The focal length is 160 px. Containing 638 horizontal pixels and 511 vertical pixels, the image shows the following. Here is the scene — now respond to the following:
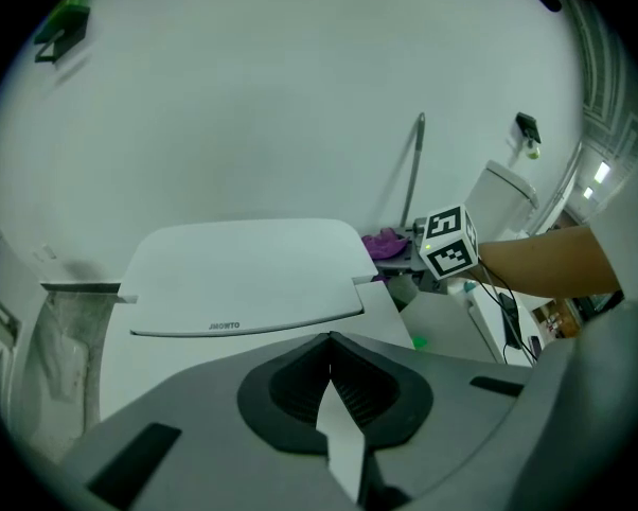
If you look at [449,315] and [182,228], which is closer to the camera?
[182,228]

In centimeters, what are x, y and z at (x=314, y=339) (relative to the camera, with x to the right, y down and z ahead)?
(-0.3, 5.4, 9.6)

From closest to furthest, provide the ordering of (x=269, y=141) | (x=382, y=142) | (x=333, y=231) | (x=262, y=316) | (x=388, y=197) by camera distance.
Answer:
(x=262, y=316), (x=333, y=231), (x=269, y=141), (x=382, y=142), (x=388, y=197)

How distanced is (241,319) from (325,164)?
42.5 centimetres

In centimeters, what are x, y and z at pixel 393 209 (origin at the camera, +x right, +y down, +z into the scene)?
(29.8, -18.5, 59.1)

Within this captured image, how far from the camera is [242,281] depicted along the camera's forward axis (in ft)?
0.635

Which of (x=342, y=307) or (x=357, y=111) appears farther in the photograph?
(x=357, y=111)

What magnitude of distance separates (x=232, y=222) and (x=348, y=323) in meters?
0.244

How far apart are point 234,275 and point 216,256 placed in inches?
1.82

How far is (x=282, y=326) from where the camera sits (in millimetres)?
171

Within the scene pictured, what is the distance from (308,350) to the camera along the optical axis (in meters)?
0.083

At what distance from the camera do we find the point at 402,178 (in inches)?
19.40

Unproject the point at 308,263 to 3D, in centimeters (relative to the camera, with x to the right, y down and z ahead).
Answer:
(-1.5, 1.2, 23.2)

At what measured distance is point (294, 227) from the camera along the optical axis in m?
0.277

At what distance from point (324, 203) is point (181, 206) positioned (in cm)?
44.4

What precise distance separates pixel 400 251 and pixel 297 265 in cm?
16.9

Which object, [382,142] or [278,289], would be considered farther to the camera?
[382,142]

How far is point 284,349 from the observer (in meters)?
0.083

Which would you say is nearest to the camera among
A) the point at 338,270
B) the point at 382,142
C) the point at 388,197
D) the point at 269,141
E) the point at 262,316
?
the point at 262,316

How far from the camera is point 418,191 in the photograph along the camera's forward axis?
0.524m

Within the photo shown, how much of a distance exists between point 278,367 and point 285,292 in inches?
5.32

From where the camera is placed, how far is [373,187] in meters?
0.500

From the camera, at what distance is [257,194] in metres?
0.432
